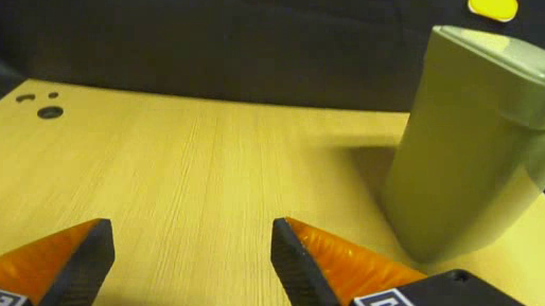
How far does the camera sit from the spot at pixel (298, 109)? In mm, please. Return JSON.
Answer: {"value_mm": 743}
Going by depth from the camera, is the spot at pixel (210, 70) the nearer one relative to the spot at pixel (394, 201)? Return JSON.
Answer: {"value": false}
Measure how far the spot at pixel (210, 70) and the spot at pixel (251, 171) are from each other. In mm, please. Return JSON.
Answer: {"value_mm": 241}
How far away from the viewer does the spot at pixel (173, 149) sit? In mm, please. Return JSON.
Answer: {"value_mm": 552}
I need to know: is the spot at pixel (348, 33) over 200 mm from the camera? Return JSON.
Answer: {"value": true}
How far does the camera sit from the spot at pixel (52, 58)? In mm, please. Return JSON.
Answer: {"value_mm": 558}
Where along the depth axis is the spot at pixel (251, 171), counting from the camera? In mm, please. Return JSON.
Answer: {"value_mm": 546}
